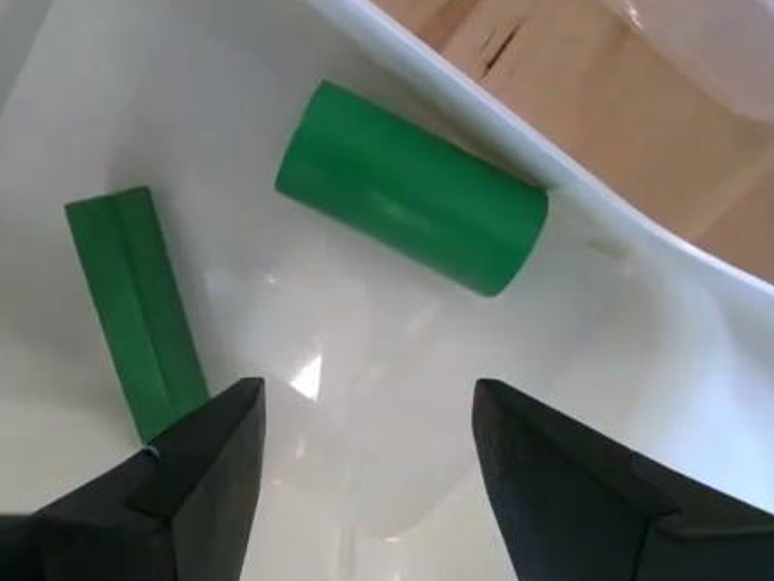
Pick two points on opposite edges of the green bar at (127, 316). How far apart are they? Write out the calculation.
Physical size ≈ 2.2 cm
Opposite edges: (100, 325), (179, 302)
Size in the image = √((179 − 100)² + (325 − 302)²) = 82 px
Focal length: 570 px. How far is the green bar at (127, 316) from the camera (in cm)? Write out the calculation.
Distance = focal length × physical size / size in the image = 570 × 2.2 / 82 = 15.3 cm
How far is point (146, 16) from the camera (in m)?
0.151
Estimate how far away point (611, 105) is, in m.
0.149
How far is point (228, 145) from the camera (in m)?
0.160
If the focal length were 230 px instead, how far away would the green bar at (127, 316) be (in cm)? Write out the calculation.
Distance = focal length × physical size / size in the image = 230 × 2.2 / 82 = 6.2 cm
